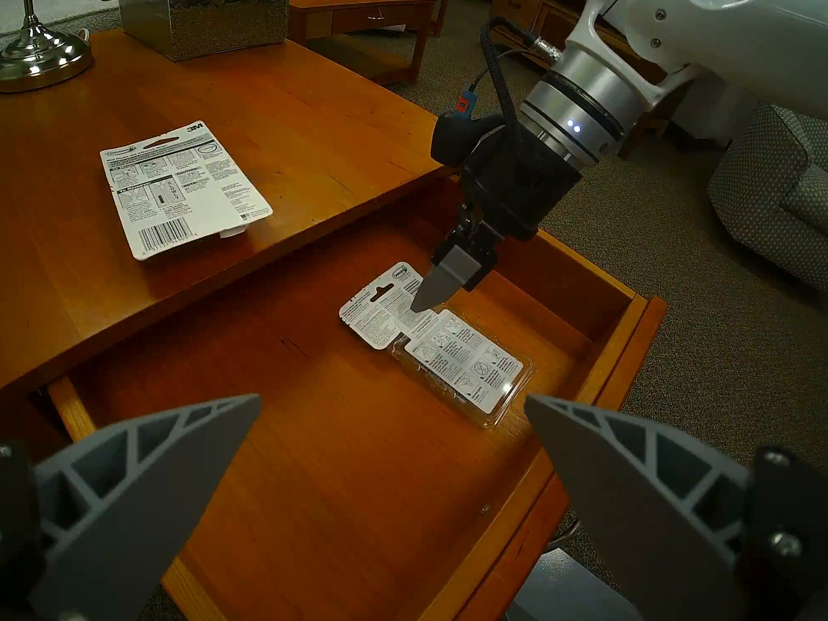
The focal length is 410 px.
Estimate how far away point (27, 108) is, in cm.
38.8
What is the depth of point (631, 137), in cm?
208.2
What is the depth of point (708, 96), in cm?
216.0
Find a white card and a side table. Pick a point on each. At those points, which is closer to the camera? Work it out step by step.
White card: pixel (184, 189), depth ≈ 30.2 cm
Side table: pixel (32, 244), depth ≈ 26.6 cm
Compare the depths: 26.6 < 30.2
Answer: side table
